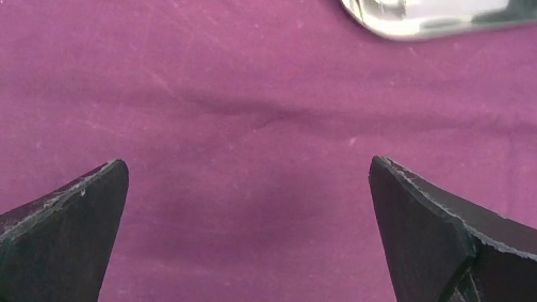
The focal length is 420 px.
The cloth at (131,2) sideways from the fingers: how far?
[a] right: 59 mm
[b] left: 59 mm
b
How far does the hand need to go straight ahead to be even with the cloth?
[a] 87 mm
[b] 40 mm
a
